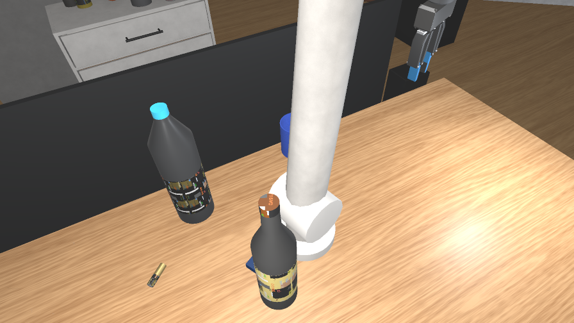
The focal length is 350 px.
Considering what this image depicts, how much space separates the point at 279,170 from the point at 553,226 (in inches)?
25.77

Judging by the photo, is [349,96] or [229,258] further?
[349,96]

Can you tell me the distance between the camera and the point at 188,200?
75.5 cm

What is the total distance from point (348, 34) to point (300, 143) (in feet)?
0.615

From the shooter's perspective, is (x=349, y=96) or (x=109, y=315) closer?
(x=109, y=315)

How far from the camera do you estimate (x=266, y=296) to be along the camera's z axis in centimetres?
64.2

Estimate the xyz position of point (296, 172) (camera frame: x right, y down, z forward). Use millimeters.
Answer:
(17, 18, 603)

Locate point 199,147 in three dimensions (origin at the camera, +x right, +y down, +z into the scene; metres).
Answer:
(-0.311, -0.051, 1.233)

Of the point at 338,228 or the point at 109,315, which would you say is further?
the point at 338,228

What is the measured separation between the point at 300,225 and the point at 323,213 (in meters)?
0.049

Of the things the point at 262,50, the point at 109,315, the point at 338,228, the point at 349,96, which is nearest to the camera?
the point at 109,315

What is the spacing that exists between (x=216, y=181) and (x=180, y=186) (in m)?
0.192

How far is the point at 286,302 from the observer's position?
0.661m

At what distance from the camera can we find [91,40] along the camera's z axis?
56.55 inches

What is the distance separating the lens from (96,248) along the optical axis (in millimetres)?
782

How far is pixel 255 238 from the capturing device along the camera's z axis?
0.547 metres

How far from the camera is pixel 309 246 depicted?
732 millimetres

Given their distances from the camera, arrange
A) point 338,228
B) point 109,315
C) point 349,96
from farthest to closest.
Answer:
1. point 349,96
2. point 338,228
3. point 109,315

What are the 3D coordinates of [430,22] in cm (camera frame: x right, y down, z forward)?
(25.5, -24.7, 61.5)

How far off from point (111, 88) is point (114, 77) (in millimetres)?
34

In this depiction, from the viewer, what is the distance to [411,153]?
3.141 ft

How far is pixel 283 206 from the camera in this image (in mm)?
678

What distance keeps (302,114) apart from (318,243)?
0.329 meters
